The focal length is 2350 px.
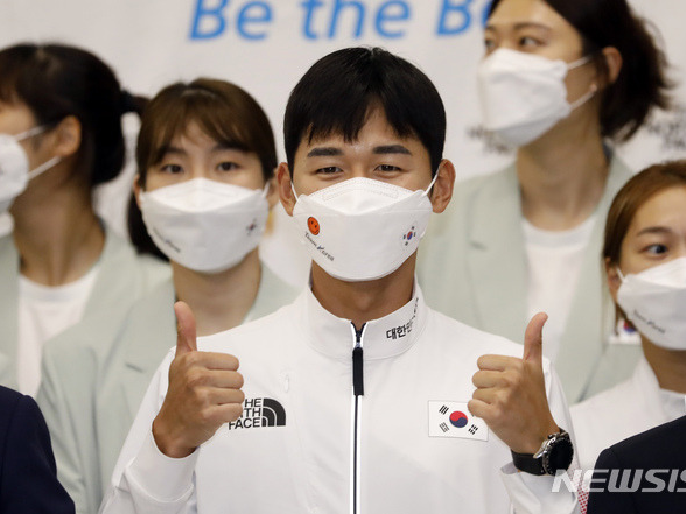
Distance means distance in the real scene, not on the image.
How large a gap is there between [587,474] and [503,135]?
2.56m

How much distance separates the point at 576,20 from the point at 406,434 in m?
2.91

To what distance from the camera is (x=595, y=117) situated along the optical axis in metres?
7.30

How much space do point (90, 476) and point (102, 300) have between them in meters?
1.18

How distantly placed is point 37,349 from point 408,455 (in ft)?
10.0

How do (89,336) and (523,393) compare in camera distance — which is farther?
(89,336)

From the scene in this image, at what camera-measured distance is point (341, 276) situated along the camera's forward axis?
15.0ft

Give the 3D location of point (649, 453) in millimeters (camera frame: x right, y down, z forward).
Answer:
(516, 332, 3949)

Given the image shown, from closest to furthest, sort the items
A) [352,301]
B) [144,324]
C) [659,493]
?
[659,493] → [352,301] → [144,324]

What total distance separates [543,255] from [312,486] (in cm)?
295

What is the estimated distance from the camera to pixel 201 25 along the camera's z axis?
25.3 ft

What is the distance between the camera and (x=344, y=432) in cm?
443

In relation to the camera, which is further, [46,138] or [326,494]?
[46,138]

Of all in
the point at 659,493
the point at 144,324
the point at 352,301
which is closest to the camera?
the point at 659,493

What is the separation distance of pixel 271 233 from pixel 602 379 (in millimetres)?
1348

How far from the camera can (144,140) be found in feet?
21.2

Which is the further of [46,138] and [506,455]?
[46,138]

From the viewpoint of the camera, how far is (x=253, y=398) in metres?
4.58

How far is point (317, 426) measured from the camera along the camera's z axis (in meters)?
4.46

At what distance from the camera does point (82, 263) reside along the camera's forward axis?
755cm

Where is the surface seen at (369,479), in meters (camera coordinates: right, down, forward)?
(0.05, 0.41, 4.36)

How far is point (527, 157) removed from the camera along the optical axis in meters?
7.40

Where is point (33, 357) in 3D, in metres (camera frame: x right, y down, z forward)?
(-0.95, 0.31, 7.23)
